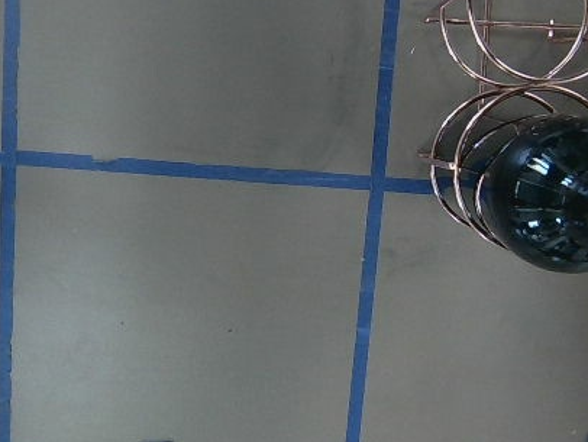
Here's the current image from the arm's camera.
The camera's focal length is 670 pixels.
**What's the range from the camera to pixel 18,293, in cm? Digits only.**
46.6

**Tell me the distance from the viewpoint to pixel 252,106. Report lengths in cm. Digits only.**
44.3

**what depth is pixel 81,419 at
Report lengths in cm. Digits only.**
48.1

